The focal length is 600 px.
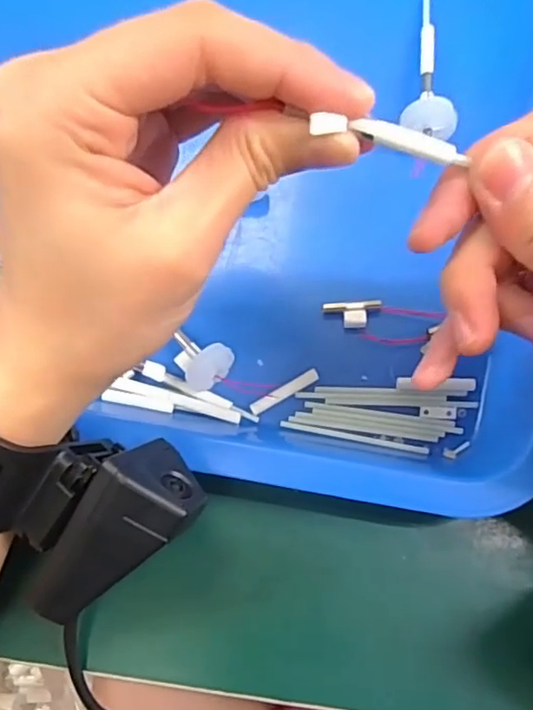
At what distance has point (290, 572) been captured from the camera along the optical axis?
0.766 feet

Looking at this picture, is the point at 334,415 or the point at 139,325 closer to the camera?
the point at 139,325

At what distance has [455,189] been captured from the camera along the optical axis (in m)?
0.171

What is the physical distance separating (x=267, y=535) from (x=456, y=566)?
0.077m

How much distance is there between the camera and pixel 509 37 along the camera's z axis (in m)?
0.288

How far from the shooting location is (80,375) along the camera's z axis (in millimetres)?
165

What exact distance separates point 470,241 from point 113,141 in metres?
0.098

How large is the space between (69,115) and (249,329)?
0.133 m

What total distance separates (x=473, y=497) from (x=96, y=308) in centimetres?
15.1

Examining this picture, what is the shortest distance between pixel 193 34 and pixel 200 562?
180 mm

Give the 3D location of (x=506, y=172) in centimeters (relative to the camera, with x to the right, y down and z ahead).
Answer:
(5.9, -4.2, 16.6)

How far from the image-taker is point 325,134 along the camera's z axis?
0.156 meters

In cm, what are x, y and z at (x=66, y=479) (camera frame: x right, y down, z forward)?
(-6.4, 4.1, 18.1)

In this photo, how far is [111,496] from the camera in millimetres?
172

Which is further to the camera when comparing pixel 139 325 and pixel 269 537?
pixel 269 537

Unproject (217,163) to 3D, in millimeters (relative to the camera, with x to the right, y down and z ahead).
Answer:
(-13, -44, 159)

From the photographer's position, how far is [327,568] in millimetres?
233

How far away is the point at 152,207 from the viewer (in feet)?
0.503

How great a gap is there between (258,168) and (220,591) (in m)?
0.161

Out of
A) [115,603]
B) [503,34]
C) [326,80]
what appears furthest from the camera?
[503,34]

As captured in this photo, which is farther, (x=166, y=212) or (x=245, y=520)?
(x=245, y=520)

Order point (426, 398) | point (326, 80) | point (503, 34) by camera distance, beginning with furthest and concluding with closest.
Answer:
point (503, 34) > point (426, 398) > point (326, 80)

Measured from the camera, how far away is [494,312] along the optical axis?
0.571 ft
